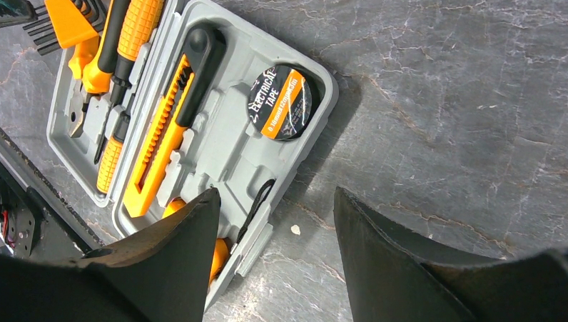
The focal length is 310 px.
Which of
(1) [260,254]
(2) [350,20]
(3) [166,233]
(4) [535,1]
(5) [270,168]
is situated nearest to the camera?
(3) [166,233]

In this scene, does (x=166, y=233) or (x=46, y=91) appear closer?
(x=166, y=233)

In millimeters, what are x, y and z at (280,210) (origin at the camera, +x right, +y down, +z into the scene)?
(-2, 33, 206)

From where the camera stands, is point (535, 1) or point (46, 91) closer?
point (535, 1)

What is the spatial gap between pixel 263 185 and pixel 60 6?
0.214 meters

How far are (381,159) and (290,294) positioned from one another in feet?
0.363

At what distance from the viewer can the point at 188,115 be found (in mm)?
215

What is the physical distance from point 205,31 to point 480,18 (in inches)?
5.95

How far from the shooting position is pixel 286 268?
208 millimetres

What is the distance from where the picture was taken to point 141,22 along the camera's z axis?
0.225 m

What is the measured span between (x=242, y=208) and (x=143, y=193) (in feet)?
0.286

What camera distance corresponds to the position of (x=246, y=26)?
0.177 metres

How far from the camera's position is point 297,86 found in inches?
6.70

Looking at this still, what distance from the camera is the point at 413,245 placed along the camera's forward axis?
0.261 feet

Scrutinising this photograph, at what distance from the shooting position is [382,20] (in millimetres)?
163

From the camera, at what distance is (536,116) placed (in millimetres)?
136

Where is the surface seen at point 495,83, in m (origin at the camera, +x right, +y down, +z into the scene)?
(0.098, -0.036, 0.142)

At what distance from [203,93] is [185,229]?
138 millimetres

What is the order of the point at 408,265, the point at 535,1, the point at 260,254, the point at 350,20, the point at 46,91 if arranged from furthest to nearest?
1. the point at 46,91
2. the point at 260,254
3. the point at 350,20
4. the point at 535,1
5. the point at 408,265

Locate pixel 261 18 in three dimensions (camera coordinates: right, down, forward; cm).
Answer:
(-1.5, -9.3, 19.9)

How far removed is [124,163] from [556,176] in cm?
27.5

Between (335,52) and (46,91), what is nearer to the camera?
(335,52)

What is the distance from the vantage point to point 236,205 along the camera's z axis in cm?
21.0
